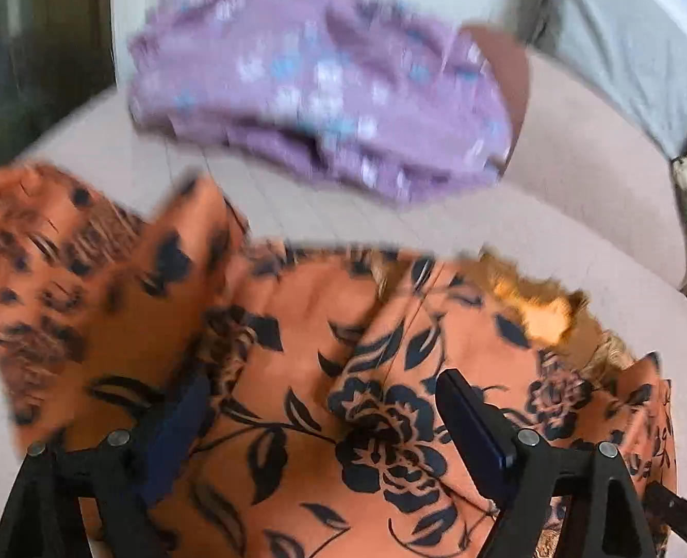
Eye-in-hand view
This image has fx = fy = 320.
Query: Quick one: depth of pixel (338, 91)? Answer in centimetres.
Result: approx. 23.3 centimetres
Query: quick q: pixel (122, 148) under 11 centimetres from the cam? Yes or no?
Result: no
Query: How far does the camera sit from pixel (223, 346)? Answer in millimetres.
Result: approx. 135 millimetres
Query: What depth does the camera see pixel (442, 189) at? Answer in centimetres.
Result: approx. 30.6 centimetres
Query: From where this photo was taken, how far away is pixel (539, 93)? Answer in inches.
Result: approx. 13.7 inches
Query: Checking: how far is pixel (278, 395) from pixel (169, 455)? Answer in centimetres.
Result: approx. 6.4 centimetres
